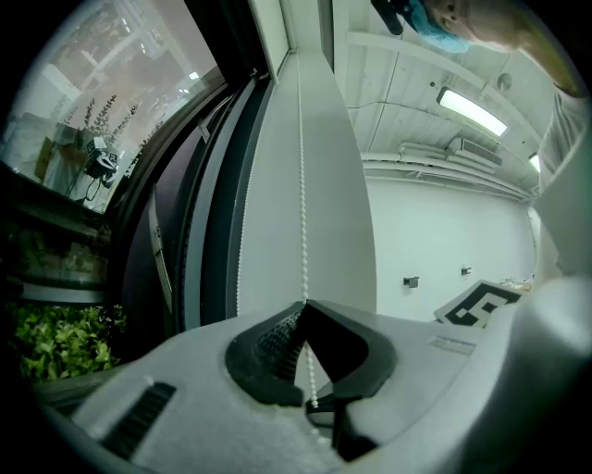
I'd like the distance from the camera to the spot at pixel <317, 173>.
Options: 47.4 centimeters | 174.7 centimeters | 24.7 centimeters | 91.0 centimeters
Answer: 24.7 centimeters
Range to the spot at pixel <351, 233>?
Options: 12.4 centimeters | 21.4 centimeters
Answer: 21.4 centimeters
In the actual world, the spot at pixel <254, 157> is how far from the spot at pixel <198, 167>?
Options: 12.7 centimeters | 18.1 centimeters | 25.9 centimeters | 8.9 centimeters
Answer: 12.7 centimeters
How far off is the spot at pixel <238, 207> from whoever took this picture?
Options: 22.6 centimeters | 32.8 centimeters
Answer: 22.6 centimeters
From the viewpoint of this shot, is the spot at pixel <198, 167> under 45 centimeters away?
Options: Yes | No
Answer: Yes
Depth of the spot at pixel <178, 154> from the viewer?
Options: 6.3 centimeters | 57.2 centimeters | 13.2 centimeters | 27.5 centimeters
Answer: 27.5 centimeters
